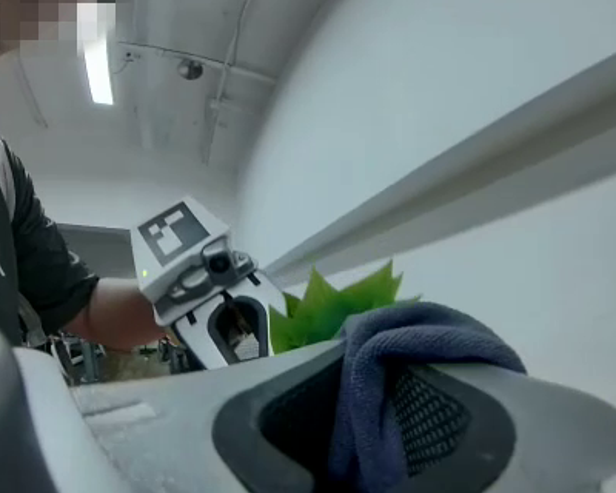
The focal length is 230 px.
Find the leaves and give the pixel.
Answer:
[333,304]

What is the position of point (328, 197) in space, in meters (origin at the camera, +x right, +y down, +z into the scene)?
(0.076, -0.188, 0.889)

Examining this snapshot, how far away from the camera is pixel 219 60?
1584mm

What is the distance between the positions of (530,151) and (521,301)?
1.192 feet

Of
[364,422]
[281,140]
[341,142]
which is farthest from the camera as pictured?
[281,140]

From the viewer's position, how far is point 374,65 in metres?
0.641

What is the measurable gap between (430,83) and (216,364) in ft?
2.205

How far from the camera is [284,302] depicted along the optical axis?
20.7 cm

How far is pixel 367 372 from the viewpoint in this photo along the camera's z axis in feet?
0.284

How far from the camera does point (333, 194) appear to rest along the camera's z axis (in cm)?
85.7

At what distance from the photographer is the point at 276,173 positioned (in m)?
1.508

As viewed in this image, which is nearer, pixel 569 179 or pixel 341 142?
pixel 569 179

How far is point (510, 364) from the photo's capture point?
0.063m

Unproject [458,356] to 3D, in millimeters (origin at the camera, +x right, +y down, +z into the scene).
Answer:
(53, 43, 70)

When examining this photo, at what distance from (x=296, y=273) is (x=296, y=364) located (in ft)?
4.939

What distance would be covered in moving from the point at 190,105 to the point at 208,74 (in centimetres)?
47.3

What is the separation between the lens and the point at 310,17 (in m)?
1.248

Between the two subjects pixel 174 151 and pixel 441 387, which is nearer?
pixel 441 387
